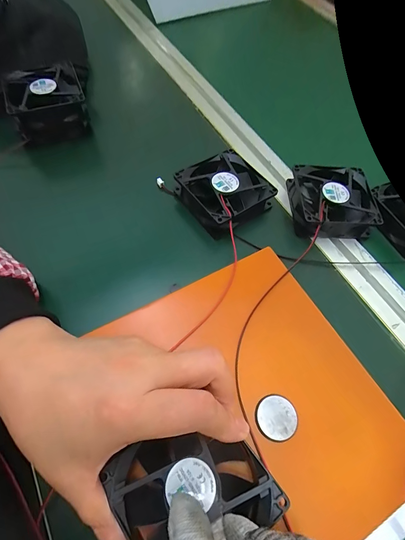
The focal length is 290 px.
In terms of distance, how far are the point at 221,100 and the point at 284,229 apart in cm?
21.5

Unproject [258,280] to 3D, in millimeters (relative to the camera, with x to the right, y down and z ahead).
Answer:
(48, 9, 255)

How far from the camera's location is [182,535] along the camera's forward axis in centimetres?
14.2

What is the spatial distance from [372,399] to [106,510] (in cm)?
19.2

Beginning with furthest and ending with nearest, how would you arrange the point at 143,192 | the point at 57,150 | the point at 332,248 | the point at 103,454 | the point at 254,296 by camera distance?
the point at 143,192
the point at 57,150
the point at 332,248
the point at 254,296
the point at 103,454

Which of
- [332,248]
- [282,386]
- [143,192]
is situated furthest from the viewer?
[143,192]

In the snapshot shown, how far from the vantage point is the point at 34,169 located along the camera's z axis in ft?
1.178

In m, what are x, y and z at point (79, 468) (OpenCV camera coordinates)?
(-0.064, 0.103, 0.153)

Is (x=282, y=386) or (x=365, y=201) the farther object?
(x=365, y=201)

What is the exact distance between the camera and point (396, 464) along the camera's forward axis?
0.644 feet

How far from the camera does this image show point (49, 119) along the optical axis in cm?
32.8

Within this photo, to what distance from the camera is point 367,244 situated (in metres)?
0.317

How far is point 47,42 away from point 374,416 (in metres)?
0.556

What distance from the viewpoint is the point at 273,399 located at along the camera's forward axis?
0.212 meters

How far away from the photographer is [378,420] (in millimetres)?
212

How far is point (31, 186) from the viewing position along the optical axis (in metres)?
0.387

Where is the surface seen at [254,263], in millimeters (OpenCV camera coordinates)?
(47, -5, 264)

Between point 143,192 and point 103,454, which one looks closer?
point 103,454

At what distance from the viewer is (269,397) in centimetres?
21.3

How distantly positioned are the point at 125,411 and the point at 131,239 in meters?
0.427

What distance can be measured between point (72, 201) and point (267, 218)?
11.48 inches

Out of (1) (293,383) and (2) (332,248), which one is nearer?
(1) (293,383)

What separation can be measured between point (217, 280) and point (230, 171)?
12.7cm
